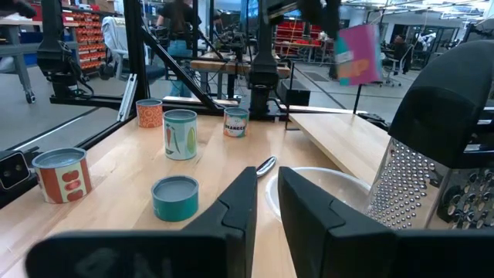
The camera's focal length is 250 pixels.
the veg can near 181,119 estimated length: 0.102 m.
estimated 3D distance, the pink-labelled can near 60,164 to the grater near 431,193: 0.418 m.
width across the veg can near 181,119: 0.059 m.
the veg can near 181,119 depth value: 0.467 m.
